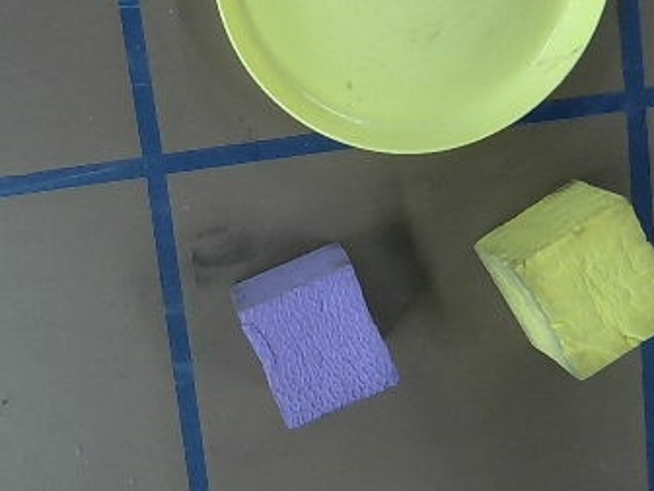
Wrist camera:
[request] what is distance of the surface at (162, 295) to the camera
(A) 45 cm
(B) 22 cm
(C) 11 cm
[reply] (A) 45 cm
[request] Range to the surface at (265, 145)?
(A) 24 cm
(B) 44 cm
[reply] (B) 44 cm
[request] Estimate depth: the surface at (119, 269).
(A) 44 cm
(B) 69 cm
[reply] (A) 44 cm
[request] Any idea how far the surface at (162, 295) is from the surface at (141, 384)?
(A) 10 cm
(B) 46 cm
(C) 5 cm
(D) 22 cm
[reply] (C) 5 cm
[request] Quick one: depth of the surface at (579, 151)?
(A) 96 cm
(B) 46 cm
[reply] (B) 46 cm
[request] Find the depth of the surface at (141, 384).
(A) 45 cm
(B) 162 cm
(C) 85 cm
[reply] (A) 45 cm
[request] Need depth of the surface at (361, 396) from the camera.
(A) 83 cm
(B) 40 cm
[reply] (B) 40 cm
